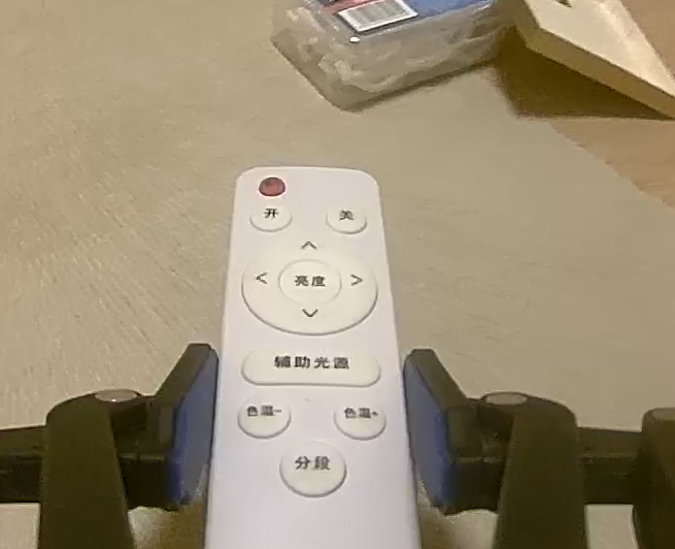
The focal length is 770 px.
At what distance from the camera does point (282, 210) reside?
0.186 m

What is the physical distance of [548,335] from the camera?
21.9 cm

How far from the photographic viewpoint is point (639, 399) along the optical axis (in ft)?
0.680

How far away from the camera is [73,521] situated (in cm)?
7.3

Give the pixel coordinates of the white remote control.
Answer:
(310,350)

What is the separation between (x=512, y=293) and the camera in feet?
0.748

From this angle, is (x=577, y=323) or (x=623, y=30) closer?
(x=577, y=323)

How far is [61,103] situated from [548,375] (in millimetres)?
190

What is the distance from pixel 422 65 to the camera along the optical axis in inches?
11.01

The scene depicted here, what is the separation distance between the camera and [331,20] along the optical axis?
0.261 meters

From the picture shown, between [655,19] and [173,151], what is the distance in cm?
24.9

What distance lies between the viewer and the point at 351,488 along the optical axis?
0.133 m

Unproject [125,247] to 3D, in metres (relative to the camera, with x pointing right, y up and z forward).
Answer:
(-0.063, 0.007, 0.224)

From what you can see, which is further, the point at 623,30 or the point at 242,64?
the point at 623,30

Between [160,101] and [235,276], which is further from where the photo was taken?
[160,101]

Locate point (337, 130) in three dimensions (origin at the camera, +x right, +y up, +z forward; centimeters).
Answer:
(0.0, 5.0, 26.7)

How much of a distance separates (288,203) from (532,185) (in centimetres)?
10.8
